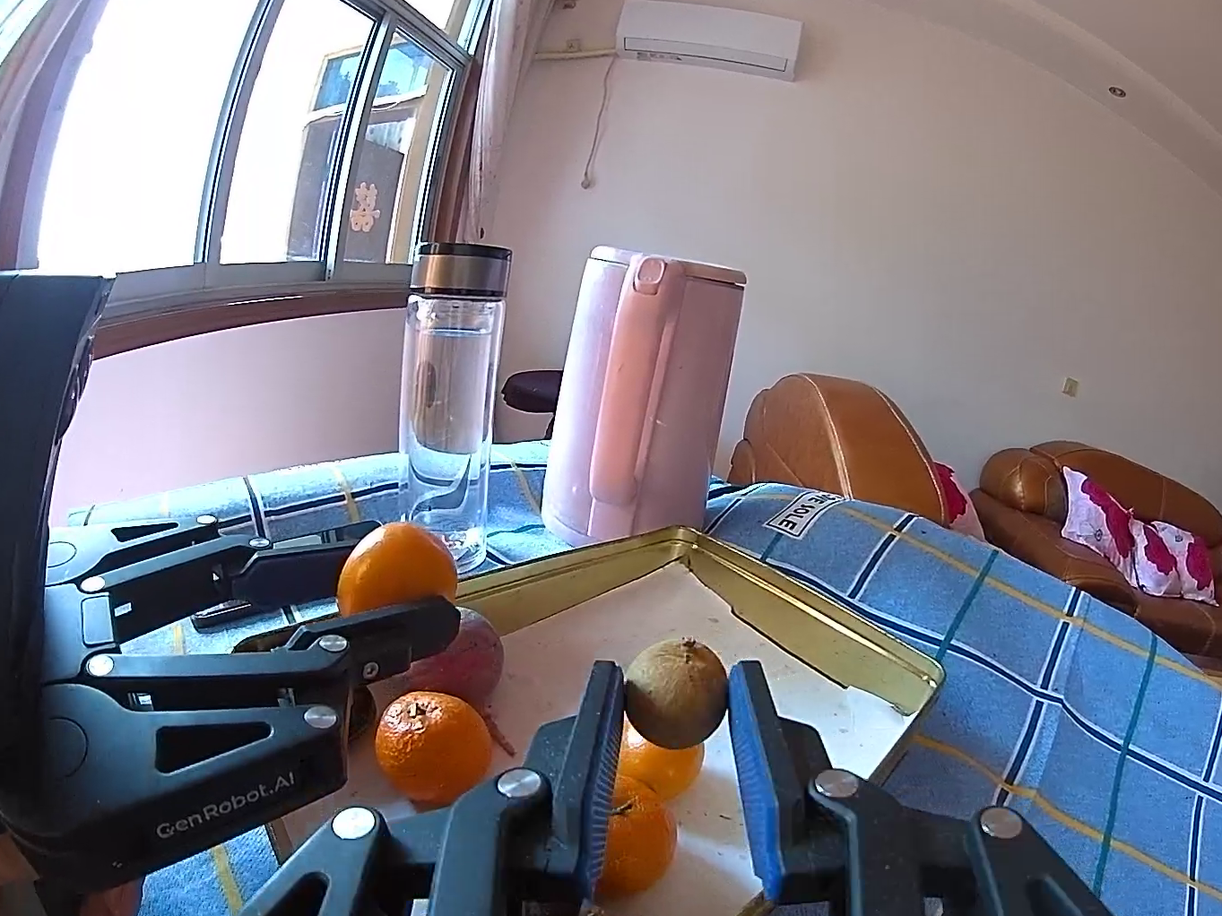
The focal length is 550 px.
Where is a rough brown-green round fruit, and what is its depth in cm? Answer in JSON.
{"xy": [676, 685], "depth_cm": 11.7}
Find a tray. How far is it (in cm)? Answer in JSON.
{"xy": [576, 608], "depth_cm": 31.9}
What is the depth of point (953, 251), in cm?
203.2
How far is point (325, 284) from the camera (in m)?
1.26
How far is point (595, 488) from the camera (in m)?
0.35
